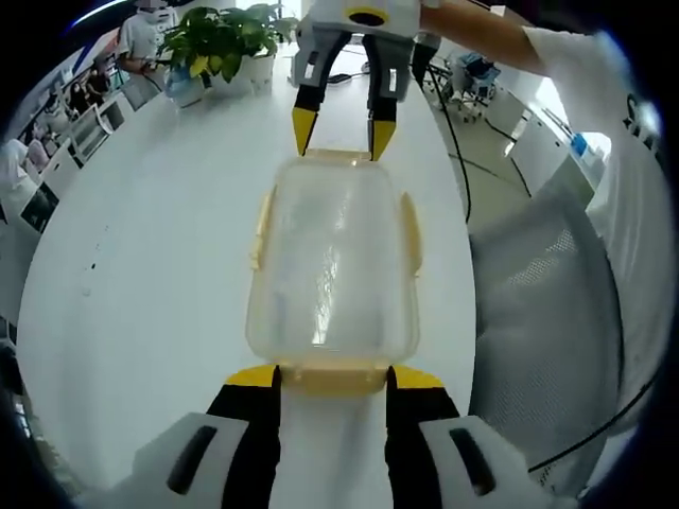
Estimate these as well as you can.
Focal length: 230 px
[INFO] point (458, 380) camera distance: 19.8 centimeters
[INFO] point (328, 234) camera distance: 20.8 centimeters
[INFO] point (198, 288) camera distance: 22.0 centimeters
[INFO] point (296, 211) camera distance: 21.2 centimeters
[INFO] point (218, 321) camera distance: 20.7 centimeters
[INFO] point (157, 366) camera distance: 17.2 centimeters
